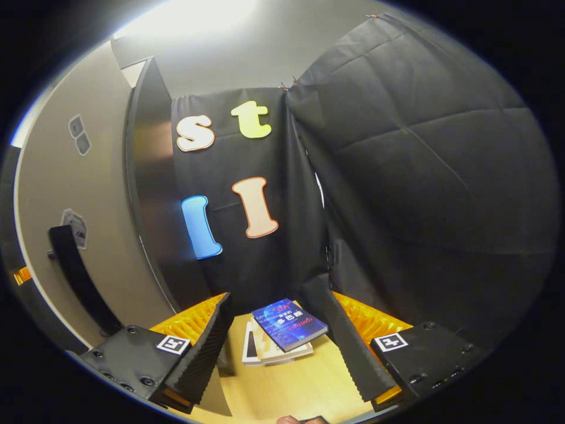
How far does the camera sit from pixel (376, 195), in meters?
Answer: The camera is 0.573 m from pixel (376, 195).
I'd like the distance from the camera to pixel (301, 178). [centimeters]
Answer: It's roughly 95.5 cm from the lens.
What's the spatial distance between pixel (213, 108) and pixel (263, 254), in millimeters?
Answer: My estimate is 919 mm.
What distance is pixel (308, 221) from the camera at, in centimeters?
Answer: Pixel (308, 221) sits about 94.6 cm away.
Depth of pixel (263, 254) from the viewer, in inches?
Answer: 36.7 in.
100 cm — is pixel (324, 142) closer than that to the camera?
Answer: yes
